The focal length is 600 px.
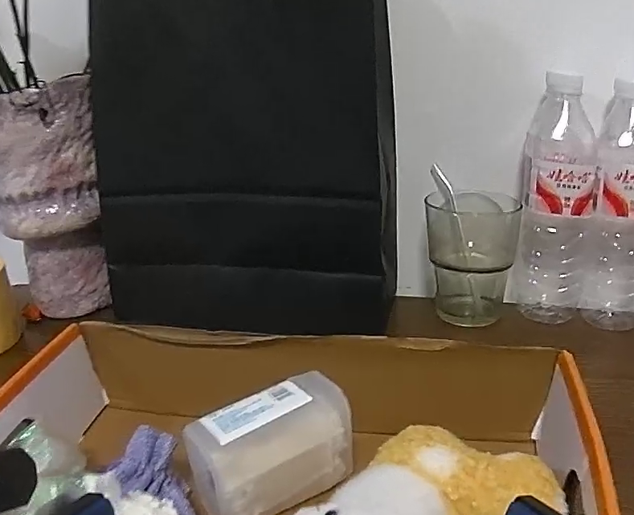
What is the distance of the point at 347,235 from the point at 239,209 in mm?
92

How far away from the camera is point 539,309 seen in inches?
20.61

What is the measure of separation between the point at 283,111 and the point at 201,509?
0.292 metres

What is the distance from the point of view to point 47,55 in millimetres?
599

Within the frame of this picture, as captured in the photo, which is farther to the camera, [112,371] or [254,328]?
[254,328]

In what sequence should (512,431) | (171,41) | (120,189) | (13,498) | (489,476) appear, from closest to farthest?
(13,498)
(489,476)
(512,431)
(171,41)
(120,189)

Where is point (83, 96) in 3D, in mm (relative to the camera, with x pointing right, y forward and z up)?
(-218, 524, 159)

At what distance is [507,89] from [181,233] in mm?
316

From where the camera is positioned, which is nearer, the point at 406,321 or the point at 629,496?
the point at 629,496

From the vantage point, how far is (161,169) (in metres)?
0.491

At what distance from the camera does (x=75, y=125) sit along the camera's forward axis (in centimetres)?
52.1

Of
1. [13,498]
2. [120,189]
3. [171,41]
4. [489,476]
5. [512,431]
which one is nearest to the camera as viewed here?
[13,498]

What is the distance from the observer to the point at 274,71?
1.453 feet

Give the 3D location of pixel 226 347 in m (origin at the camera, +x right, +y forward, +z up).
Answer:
(-0.058, 0.375, -0.057)

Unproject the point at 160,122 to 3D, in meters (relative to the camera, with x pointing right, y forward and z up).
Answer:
(-0.129, 0.479, 0.115)

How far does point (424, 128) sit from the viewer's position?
0.541 metres

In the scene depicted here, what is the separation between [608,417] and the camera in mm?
382

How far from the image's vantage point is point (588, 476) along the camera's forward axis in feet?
0.797

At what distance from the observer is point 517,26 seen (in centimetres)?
48.5

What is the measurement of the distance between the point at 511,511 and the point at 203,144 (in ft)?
1.338

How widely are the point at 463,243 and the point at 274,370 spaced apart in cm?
20.9

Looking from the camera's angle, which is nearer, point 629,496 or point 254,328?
point 629,496

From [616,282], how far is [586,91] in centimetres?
17.5
